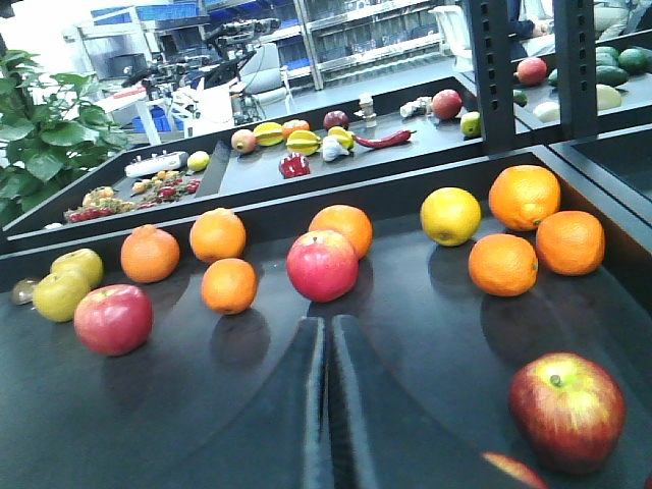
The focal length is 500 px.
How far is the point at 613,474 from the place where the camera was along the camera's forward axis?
1.193 feet

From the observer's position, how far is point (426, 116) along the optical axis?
146.5 centimetres

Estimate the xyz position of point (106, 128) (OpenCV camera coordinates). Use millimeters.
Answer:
(-1076, -495, 2518)

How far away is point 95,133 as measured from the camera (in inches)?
93.69

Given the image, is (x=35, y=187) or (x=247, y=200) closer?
(x=247, y=200)

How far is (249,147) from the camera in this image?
5.167ft

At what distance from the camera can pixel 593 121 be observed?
82.0 centimetres

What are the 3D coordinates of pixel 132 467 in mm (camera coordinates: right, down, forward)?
(-184, 231, 492)

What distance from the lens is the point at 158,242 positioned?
85.8 cm

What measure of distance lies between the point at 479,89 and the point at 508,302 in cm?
39.0

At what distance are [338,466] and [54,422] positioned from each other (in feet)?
1.993

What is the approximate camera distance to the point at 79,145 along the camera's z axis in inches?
95.30

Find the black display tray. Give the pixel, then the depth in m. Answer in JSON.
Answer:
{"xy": [428, 337], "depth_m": 0.560}

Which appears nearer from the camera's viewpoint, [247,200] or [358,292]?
[358,292]

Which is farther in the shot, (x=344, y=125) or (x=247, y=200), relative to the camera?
(x=344, y=125)

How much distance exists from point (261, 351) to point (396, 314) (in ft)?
0.560

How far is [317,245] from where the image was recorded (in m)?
0.654

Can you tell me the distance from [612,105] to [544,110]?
15.3 cm
